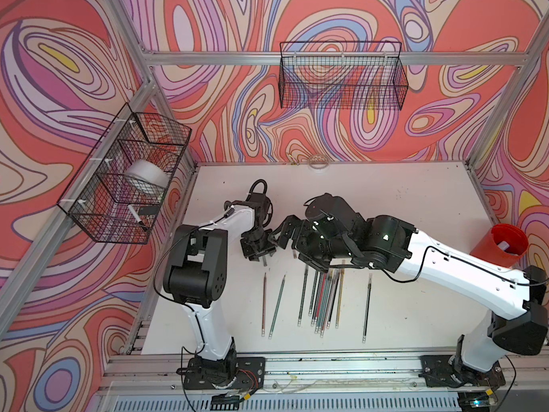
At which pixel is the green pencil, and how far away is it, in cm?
(271, 327), 82.2 cm
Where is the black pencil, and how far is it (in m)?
(366, 327), 0.822 m
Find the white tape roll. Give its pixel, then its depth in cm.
(148, 171), 75.2 cm
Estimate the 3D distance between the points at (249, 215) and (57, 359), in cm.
50.0
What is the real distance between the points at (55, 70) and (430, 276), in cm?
84.3
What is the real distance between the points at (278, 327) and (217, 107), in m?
0.77
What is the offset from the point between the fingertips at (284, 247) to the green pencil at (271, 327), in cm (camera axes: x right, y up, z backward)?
-5.7, -25.6, -16.9
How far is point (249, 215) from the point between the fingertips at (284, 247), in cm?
12.2
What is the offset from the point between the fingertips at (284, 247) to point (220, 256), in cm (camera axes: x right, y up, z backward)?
-9.9, 0.9, 13.1
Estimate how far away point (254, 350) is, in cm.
82.2
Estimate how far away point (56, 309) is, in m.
0.63
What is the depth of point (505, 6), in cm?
82.3
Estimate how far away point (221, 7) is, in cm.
82.4
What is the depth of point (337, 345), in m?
0.81
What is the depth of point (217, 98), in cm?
103.7
